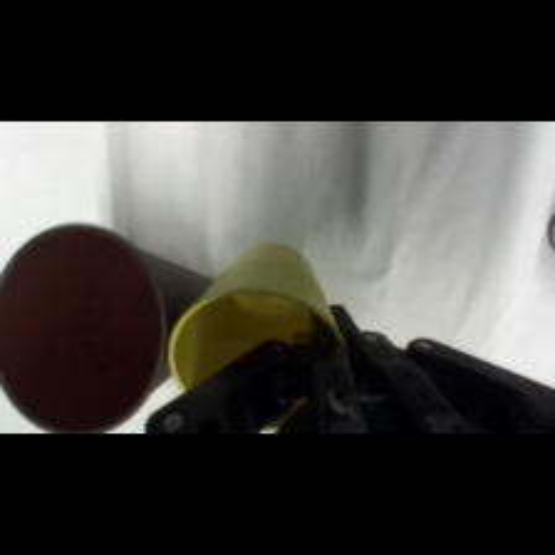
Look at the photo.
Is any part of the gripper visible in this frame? Yes, its black fingers are in view.
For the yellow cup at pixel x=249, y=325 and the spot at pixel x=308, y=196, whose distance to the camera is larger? the spot at pixel x=308, y=196
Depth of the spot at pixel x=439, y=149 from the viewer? about 23.3 centimetres
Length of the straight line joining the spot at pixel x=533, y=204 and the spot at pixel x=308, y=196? about 18.2 centimetres
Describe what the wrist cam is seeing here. A black gripper reaches in from the lower right, right up against a yellow cup. To the left is a larger, dark round container with a reddish-brown face. Both are in front of a white, wrinkled cloth-like background.
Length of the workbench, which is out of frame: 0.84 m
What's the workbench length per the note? 0.84 m
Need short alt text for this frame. Robot gripper at a yellow cup
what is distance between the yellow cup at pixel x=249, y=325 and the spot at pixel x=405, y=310 about 14.7 centimetres
